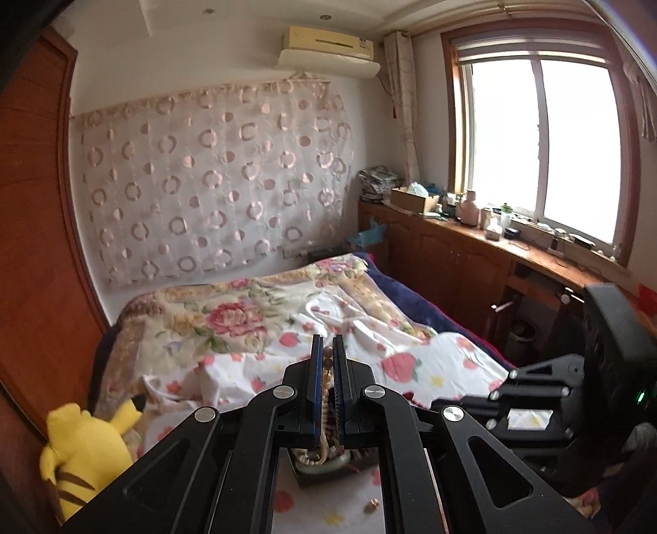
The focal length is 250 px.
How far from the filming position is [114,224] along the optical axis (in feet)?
4.533

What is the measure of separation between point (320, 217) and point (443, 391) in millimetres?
1922

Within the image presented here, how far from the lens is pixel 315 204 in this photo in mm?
2080

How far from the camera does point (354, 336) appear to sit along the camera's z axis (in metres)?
0.776

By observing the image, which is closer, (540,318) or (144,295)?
(144,295)

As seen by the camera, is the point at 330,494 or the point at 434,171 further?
the point at 434,171

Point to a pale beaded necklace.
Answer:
(327,382)

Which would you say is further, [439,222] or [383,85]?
[383,85]

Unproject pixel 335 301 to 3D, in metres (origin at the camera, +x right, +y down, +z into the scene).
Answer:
(0.034, 0.099, 1.167)

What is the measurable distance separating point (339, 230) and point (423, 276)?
0.903m

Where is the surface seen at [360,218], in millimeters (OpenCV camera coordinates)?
(303, -568, 2282)

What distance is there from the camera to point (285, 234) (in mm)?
2093

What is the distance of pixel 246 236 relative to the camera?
1.956 metres

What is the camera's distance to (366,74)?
1654 millimetres

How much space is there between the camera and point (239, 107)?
4.874ft

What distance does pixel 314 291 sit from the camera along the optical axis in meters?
1.259

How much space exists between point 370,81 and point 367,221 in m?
1.380

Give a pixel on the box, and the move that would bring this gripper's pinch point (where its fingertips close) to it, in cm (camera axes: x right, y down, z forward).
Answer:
(312,475), offset (-1.7, 19.2, 9.8)

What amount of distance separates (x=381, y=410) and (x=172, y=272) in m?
2.121
